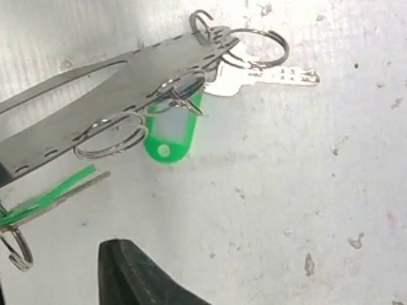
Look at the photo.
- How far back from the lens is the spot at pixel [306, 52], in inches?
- 11.0 inches
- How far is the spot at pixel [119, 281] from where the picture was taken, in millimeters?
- 112 millimeters
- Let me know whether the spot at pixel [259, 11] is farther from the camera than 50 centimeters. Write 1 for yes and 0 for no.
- 0
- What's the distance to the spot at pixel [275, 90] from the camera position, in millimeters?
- 281 millimeters
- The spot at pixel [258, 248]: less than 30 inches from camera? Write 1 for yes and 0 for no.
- 1
